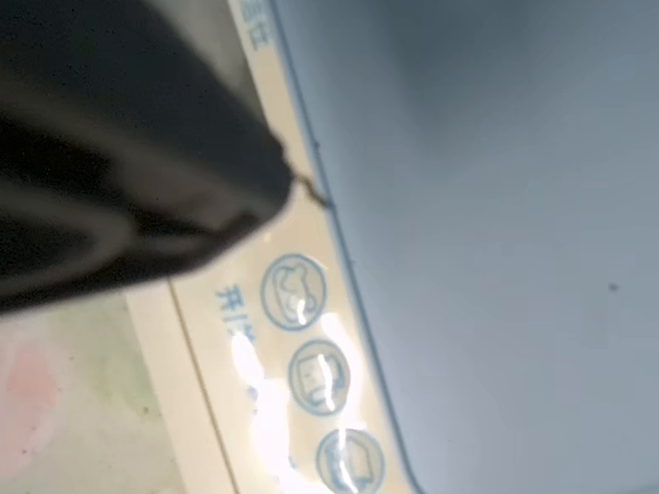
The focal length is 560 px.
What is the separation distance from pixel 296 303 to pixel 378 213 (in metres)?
0.022

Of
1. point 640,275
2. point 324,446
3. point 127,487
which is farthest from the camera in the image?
point 127,487

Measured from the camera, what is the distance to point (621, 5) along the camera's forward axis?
82 millimetres

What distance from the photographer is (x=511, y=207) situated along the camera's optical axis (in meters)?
0.083

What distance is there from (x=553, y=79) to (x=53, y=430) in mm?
131

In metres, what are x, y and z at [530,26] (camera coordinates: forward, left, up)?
(0.086, -0.030, 0.030)

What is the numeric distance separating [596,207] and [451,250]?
0.071 ft

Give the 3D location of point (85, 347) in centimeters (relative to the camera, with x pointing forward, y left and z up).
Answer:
(14.1, 5.5, -2.3)

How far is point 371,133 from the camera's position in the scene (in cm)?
9.2

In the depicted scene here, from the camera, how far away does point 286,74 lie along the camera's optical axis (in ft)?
0.322

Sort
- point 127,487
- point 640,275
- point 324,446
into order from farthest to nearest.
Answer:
point 127,487
point 324,446
point 640,275

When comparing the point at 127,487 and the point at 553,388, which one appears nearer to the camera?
the point at 553,388

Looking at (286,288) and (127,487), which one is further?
(127,487)

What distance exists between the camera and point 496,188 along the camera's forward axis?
84 millimetres

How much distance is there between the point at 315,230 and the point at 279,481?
0.137 ft

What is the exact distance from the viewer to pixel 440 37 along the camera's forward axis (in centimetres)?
9.0

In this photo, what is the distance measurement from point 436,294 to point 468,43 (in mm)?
35

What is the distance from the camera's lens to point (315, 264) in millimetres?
100

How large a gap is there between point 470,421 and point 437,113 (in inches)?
1.72

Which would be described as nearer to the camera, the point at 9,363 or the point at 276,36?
the point at 276,36

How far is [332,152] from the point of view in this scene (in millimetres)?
93

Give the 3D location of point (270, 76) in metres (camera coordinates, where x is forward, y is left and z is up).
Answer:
(0.109, 0.009, 0.027)

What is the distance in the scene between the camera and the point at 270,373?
101 mm
